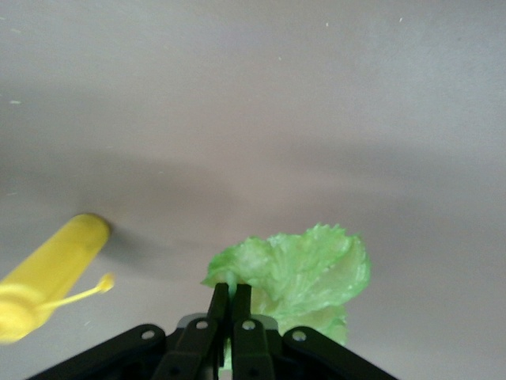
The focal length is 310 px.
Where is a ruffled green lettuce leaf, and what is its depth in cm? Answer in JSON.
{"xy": [308, 268], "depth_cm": 14.9}
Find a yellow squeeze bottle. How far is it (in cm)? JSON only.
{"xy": [40, 285], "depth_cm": 25.2}
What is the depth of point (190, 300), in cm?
41.3
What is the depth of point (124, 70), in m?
0.310
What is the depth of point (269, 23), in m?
0.299
